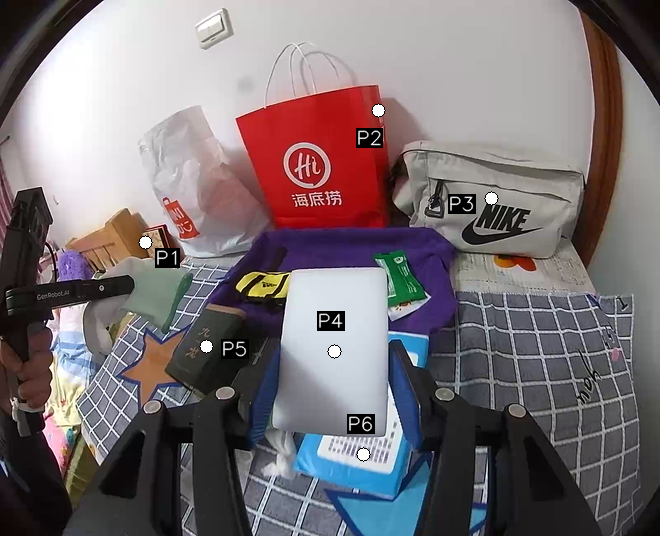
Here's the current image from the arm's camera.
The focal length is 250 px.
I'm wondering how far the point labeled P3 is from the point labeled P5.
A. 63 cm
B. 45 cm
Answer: B.
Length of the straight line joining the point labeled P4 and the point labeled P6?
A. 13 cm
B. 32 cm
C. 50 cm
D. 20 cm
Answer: A.
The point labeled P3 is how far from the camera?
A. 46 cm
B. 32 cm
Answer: B.
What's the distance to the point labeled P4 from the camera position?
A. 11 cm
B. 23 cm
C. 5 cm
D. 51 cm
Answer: A.
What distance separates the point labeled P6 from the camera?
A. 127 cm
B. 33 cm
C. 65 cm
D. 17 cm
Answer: D.
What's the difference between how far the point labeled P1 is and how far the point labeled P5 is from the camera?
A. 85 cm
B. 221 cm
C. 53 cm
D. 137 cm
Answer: C.
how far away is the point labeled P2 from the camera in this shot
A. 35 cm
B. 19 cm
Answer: A.
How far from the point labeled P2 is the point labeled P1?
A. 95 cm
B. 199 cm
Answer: A.
